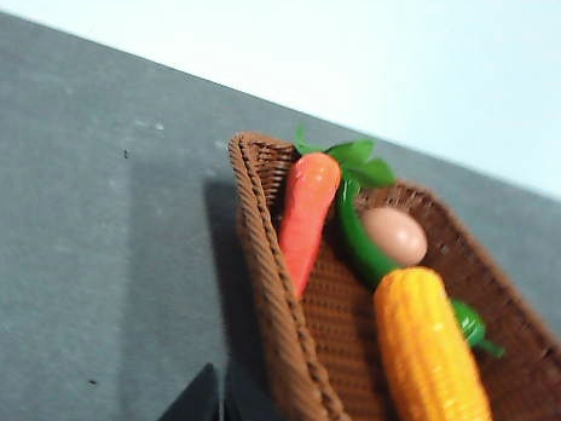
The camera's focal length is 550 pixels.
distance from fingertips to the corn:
20 centimeters
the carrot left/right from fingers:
right: 6 centimeters
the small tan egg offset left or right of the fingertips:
right: 13 centimeters
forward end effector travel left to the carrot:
26 centimeters
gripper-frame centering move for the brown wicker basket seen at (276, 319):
right: 2 centimeters, down: 5 centimeters
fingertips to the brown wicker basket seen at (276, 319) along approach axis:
12 centimeters
